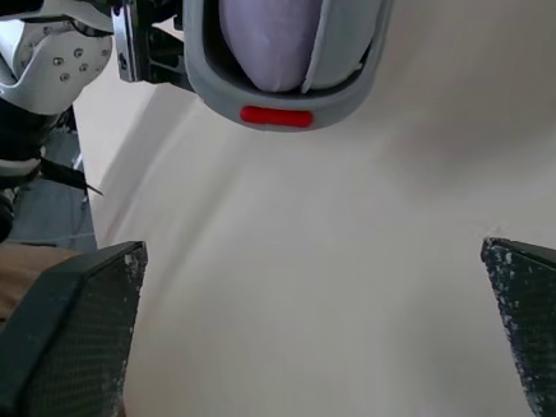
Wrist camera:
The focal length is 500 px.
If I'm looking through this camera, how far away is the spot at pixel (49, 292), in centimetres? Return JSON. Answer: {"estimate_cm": 6.9}
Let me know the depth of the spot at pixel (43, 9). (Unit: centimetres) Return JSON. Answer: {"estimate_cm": 15.8}
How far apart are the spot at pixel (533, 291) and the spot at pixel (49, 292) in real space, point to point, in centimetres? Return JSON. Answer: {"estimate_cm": 7.7}
